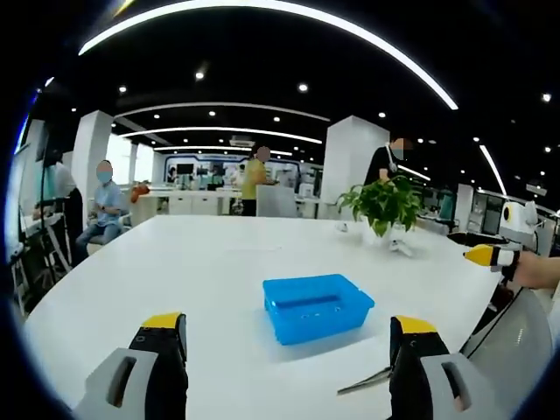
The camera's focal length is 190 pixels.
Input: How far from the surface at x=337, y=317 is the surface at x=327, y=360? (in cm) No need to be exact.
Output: about 7 centimetres
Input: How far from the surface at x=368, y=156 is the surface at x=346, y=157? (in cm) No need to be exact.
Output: about 42 centimetres
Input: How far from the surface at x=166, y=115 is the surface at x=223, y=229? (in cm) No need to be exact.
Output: about 427 centimetres
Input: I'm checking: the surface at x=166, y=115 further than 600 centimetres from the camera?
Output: no
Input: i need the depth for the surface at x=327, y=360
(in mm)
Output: about 207 millimetres
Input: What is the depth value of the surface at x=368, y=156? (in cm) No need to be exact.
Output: about 282 centimetres
